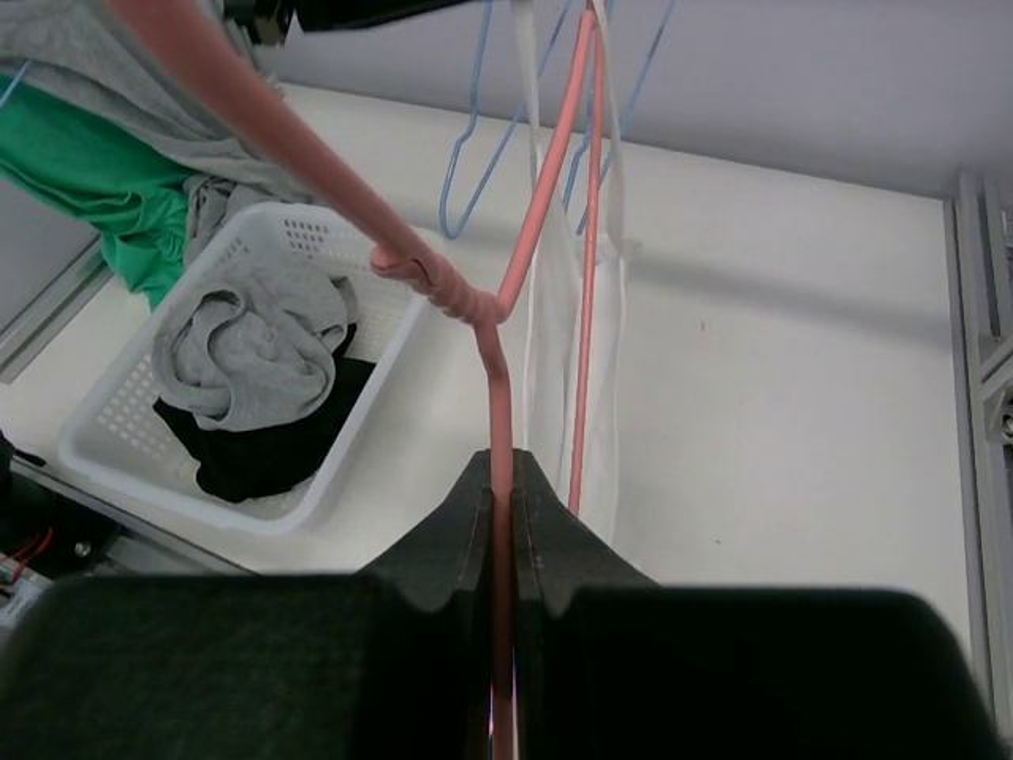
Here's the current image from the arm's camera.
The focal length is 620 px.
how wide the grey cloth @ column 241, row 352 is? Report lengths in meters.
0.173
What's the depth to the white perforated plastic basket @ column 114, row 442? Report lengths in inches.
23.1
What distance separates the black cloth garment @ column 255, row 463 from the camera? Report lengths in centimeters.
57.5
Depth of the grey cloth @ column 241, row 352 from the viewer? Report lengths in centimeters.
57.1
